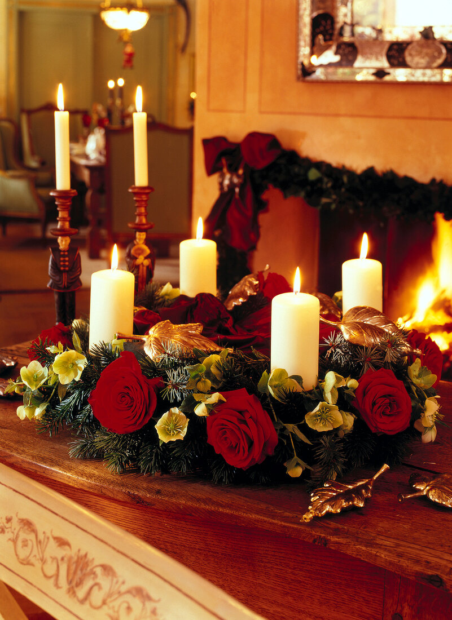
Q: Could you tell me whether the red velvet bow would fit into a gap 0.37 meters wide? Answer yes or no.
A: yes
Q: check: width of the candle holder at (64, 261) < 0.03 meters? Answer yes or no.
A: no
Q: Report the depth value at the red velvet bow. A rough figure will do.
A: about 3.4 meters
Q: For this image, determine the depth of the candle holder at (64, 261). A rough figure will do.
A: about 2.1 meters
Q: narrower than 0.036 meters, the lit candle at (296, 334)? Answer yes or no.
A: no
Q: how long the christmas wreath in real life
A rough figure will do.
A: about 0.6 meters
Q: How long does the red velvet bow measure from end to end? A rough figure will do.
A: about 0.4 meters
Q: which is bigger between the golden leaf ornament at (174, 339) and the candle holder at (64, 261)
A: the candle holder
